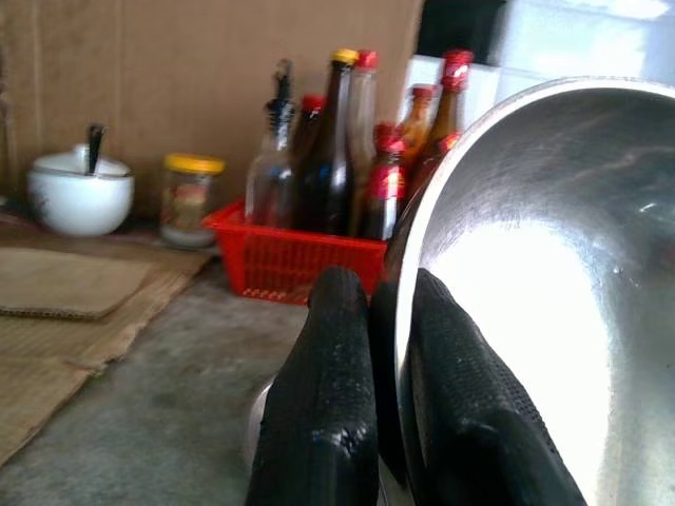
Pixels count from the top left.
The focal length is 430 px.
Seen from the camera, of the point at (576, 201) and the point at (196, 185) the further one is the point at (196, 185).
The point at (584, 131) lies at roughly 117 mm from the camera.
In this photo, of the point at (103, 123) and the point at (250, 185), the one closer to the camera is the point at (250, 185).
From the viewpoint of this photo, the point at (647, 318) is 140 mm away.
The range from the camera to the point at (40, 454) is 224 mm.
